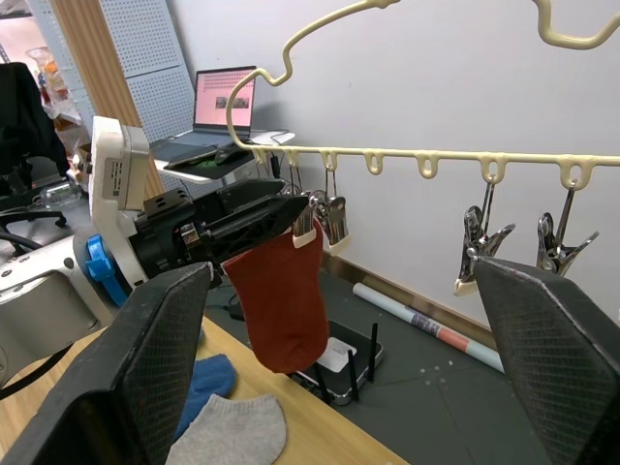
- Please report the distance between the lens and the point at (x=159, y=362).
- 6.9 centimeters
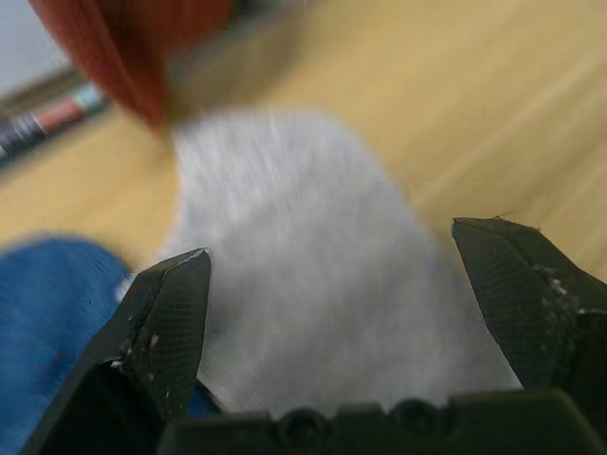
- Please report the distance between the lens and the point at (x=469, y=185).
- 14.4 centimeters
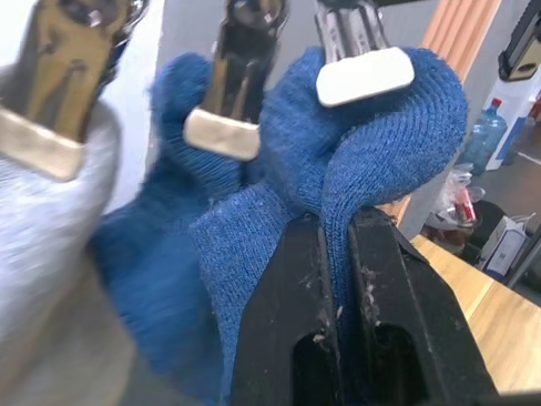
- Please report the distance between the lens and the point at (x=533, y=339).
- 38.6 centimeters
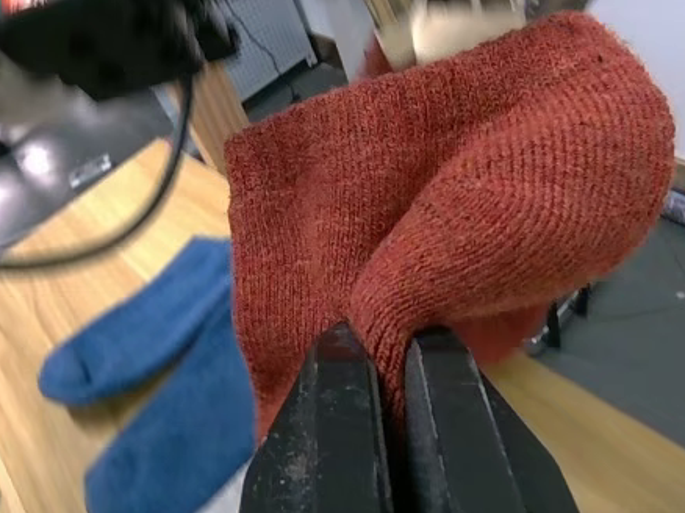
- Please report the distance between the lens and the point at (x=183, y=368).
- 35.8 centimeters
